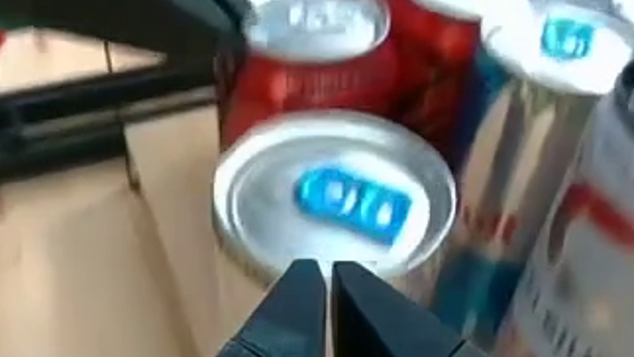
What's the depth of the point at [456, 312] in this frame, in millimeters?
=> 241 mm
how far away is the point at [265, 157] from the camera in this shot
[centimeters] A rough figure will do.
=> 14 cm
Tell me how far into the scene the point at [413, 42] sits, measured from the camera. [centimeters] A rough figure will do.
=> 23 cm
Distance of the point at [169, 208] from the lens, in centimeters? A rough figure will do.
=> 32 cm
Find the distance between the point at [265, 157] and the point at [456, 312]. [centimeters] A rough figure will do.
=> 13 cm
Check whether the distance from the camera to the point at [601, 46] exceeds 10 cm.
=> yes
